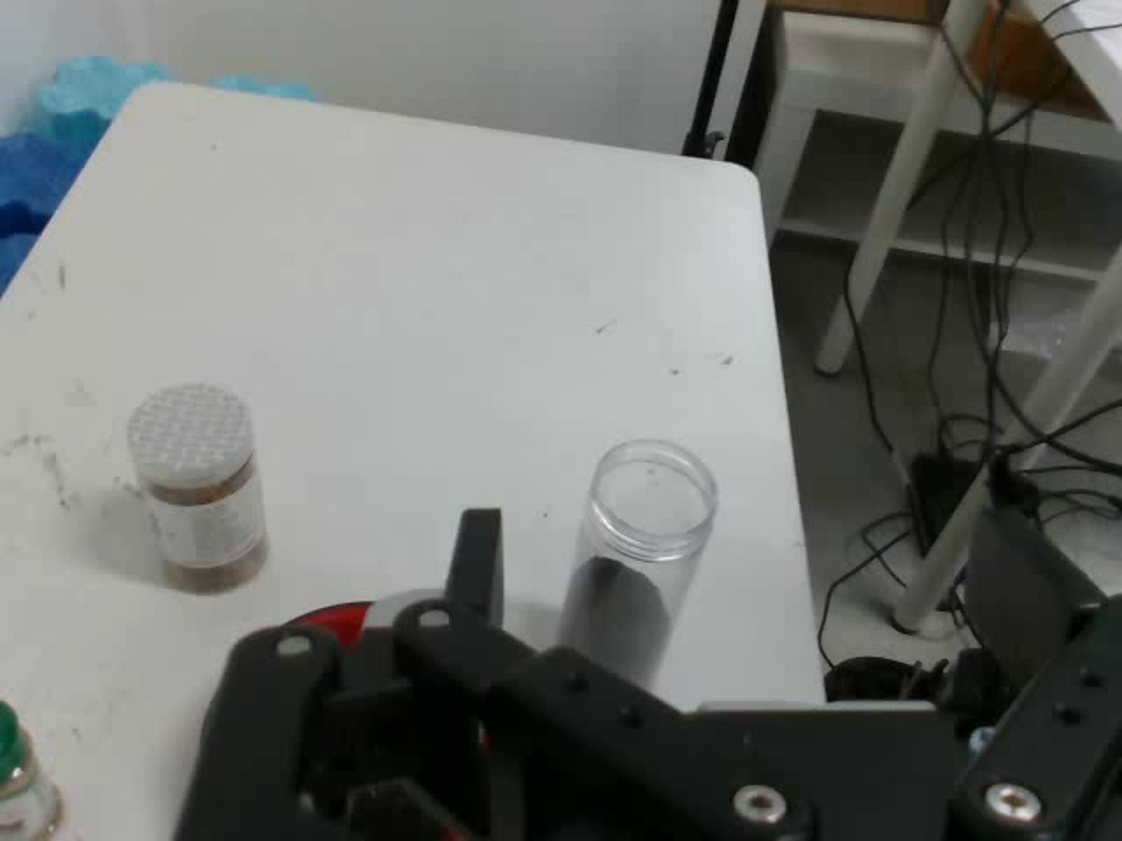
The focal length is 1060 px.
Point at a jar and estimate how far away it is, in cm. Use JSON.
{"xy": [193, 430], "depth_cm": 58.2}
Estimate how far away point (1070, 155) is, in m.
1.694
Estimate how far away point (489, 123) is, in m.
1.424
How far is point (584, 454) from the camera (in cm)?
75.9
